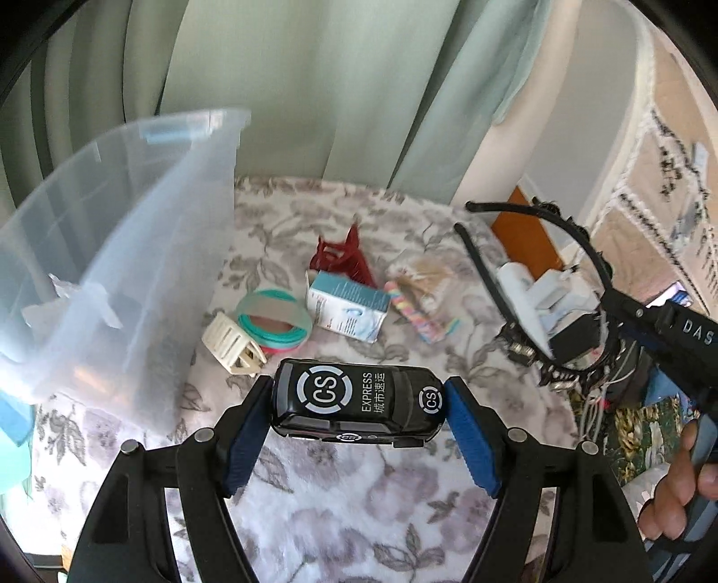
- estimated depth of the spot at pixel x=199, y=292: 8.9in
- estimated depth of the spot at pixel x=348, y=137: 13.3in
- estimated depth of the blanket at pixel x=340, y=502: 6.8in
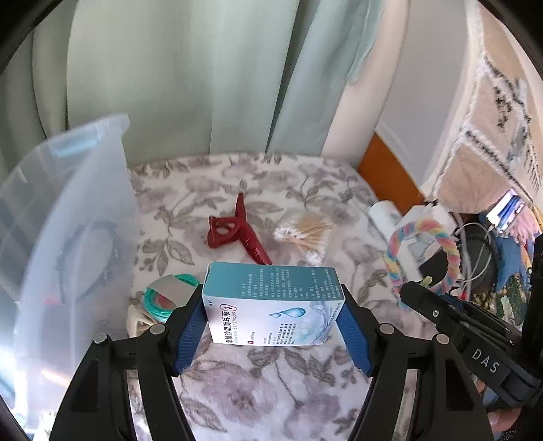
- estimated depth of the counter at pixel x=257, y=384: 6.3in
- estimated depth of the spot at pixel x=343, y=320: 3.7in
- estimated depth of the spot at pixel x=353, y=171: 17.1in
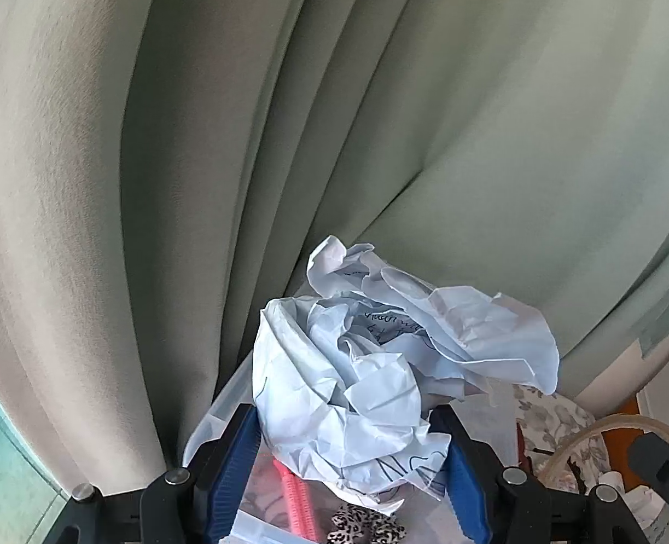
- estimated depth of the leopard-print scrunchie at pixel x=365, y=531: 9.6in
- estimated depth of the spot at pixel x=181, y=438: 12.0in
- estimated depth of the pink comb at pixel x=297, y=501: 9.9in
